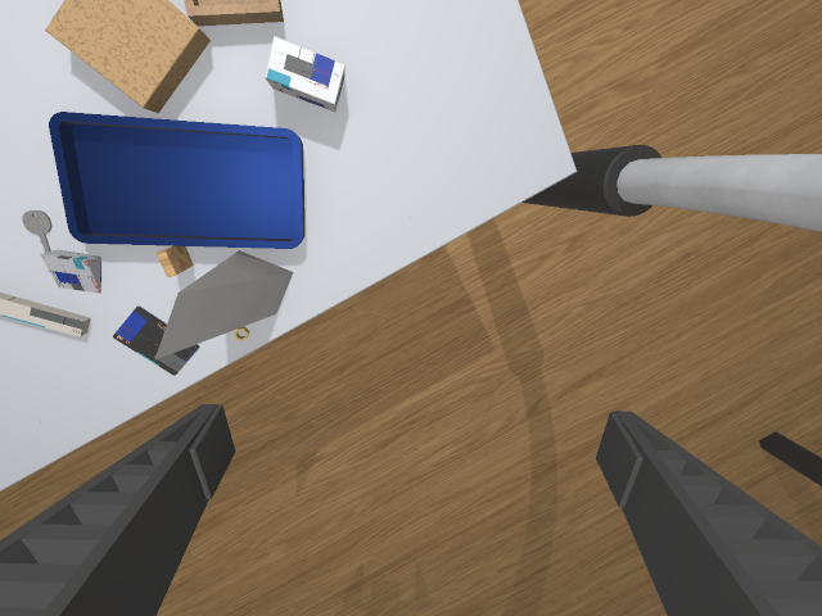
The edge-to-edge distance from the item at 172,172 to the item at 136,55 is 0.8 cm.
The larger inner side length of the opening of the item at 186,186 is 22.5 cm.
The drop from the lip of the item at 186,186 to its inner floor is 2.2 cm.
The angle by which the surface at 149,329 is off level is 0°.
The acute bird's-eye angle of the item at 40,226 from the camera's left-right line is 87°.
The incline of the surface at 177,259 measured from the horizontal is 90°.
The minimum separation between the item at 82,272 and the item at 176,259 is 8.3 cm.
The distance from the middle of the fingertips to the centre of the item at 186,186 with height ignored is 18.9 cm.
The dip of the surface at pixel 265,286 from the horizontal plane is 71°.
